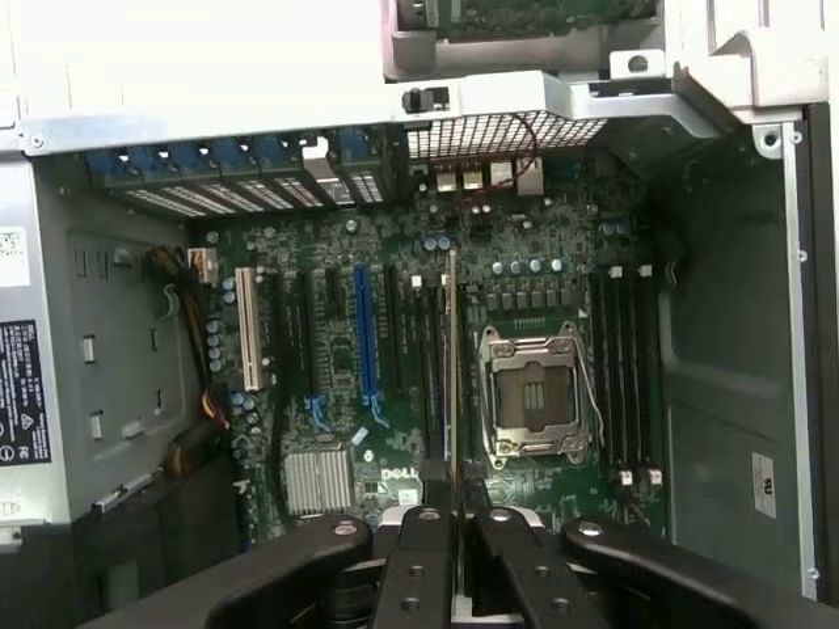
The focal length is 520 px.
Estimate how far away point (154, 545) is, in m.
0.257
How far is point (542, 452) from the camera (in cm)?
36.8
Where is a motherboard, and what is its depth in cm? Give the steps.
Position in the image: (333, 304)
Endpoints: (208, 360), (656, 340)
Apparent size = √((656 - 208)² + (360 - 340)²) = 448 px
Real size ≈ 32.0 cm
Depth = focal length · real size / apparent size = 520 · 32.0 / 448 = 37.1 cm
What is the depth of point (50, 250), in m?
0.232
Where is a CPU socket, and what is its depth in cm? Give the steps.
Position in the image: (531, 393)
Endpoints: (529, 338), (537, 454)
Apparent size = √((537 - 529)² + (454 - 338)²) = 116 px
Real size ≈ 8.3 cm
Depth = focal length · real size / apparent size = 520 · 8.3 / 116 = 37.2 cm
